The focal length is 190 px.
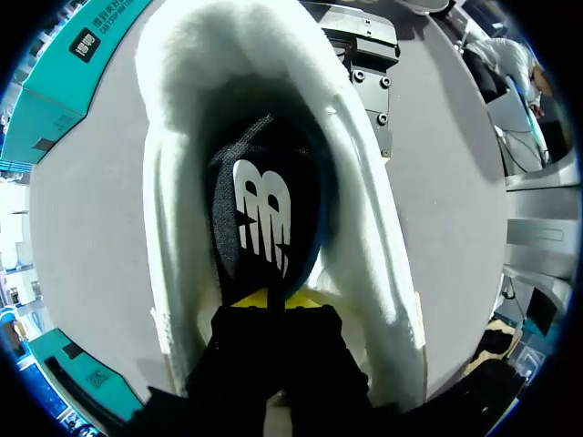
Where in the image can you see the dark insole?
[265, 209]

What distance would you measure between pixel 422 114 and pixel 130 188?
287 millimetres

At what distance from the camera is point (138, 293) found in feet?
0.445

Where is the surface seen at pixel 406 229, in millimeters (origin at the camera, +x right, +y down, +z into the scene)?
(101, 10, 137)

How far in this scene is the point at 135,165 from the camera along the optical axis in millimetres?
132

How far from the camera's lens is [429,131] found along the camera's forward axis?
13.5cm

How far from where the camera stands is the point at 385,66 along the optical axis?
6.5 cm

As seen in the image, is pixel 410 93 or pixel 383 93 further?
pixel 410 93

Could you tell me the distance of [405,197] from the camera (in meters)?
0.137

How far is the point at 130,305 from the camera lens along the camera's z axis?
0.445 ft

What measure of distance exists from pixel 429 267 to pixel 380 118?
144mm

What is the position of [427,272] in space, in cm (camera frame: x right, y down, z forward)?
(13.3, 5.1, 13.9)

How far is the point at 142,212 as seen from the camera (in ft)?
0.439

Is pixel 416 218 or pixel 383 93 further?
pixel 416 218

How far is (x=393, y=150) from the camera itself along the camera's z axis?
0.444 feet

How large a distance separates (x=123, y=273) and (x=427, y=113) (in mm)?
346

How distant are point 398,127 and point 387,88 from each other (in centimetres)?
8.3
